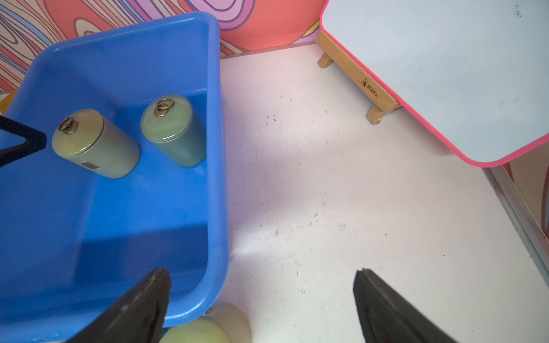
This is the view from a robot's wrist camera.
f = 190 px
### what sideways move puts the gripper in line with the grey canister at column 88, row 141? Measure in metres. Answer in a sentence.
Relative to the jaws, the side-to-side position of the grey canister at column 88, row 141 is 0.261 metres left.

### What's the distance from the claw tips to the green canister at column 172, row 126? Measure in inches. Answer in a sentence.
The separation between the fingertips and the green canister at column 172, row 126 measures 9.8 inches.

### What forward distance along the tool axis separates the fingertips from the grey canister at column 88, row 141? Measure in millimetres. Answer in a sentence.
The forward distance from the fingertips along the approach axis to the grey canister at column 88, row 141 is 205 millimetres.

